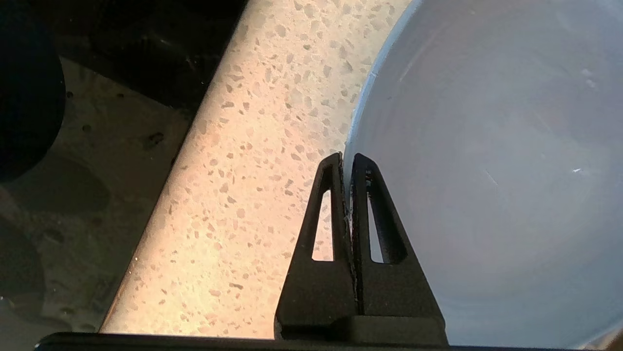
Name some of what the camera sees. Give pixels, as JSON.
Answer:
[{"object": "plate", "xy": [486, 171]}]

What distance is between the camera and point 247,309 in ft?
0.557
